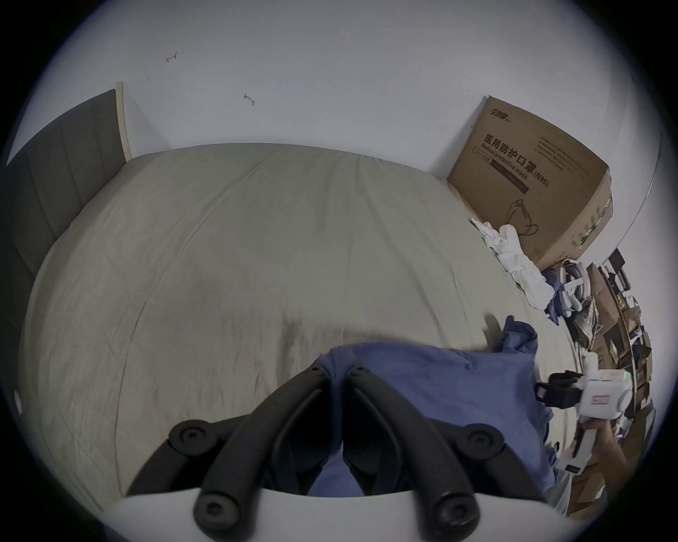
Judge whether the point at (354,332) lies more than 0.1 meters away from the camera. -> yes
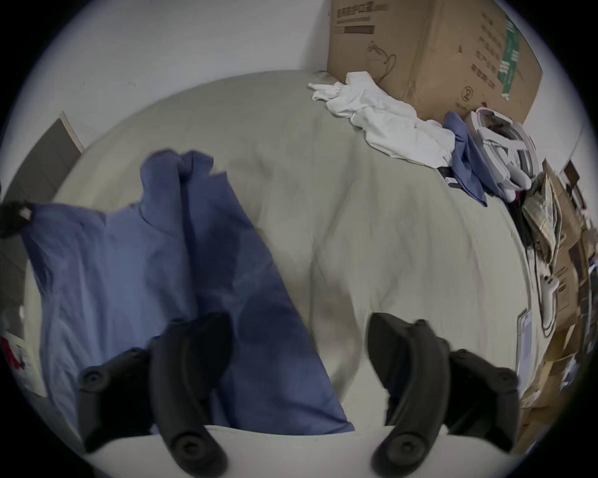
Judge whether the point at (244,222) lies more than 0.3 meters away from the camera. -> no
